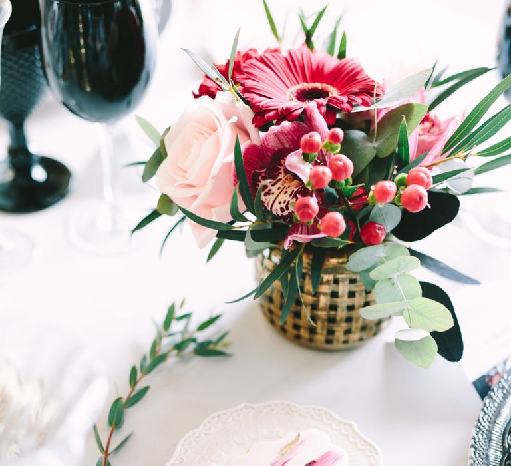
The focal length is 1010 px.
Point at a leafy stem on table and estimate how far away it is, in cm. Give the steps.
Pixel: (156, 356)
Opposite edges: (96, 465), (217, 315)
Size in pixels = √((217 − 96)² + (465 − 315)²) = 193 px
Physical size ≈ 13.9 cm
Distance = focal length × physical size / size in pixels = 1010 × 13.9 / 193 = 72.7 cm
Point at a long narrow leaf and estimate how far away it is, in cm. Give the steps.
Pixel: (243, 178)
Opposite edges: (236, 136), (251, 213)
Size in pixels = √((251 − 236)² + (213 − 136)²) = 78 px
Physical size ≈ 4.8 cm
Distance = focal length × physical size / size in pixels = 1010 × 4.8 / 78 = 62.2 cm
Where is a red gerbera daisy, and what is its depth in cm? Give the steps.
Pixel: (303, 84)
Opposite edges: (241, 84), (382, 86)
Size in pixels = √((382 − 241)² + (86 − 84)²) = 141 px
Physical size ≈ 8.9 cm
Distance = focal length × physical size / size in pixels = 1010 × 8.9 / 141 = 63.8 cm
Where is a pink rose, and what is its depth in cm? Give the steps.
Pixel: (205, 158)
Opposite edges: (197, 245), (220, 92)
Size in pixels = √((220 − 197)² + (245 − 92)²) = 155 px
Physical size ≈ 9.7 cm
Distance = focal length × physical size / size in pixels = 1010 × 9.7 / 155 = 63.2 cm
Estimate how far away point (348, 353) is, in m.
0.74
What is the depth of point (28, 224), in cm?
85.5
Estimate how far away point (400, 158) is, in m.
0.63
